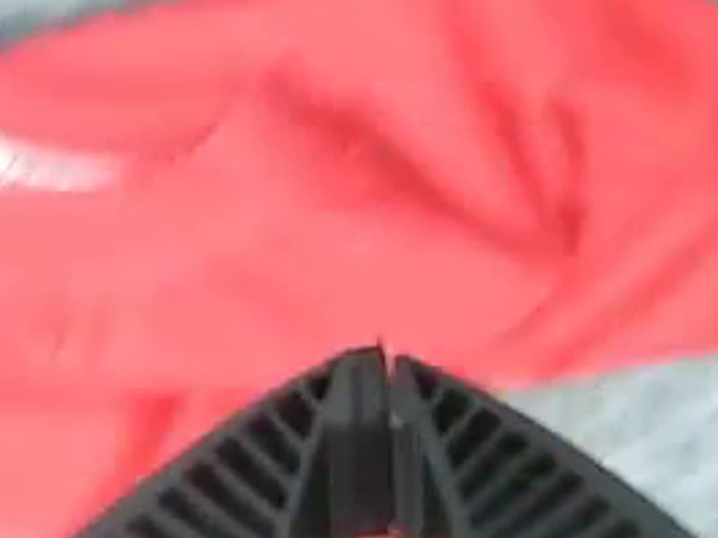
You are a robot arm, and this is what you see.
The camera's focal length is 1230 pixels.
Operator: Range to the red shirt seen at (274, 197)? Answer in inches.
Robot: 9 inches
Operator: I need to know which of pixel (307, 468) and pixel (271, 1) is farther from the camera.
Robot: pixel (271, 1)
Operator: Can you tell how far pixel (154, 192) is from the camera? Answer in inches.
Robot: 9 inches
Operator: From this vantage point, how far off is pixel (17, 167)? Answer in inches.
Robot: 9 inches
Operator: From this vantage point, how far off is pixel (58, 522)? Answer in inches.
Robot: 10 inches
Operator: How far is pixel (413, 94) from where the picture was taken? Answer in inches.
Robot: 9 inches
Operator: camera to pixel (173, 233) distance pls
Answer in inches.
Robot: 9 inches
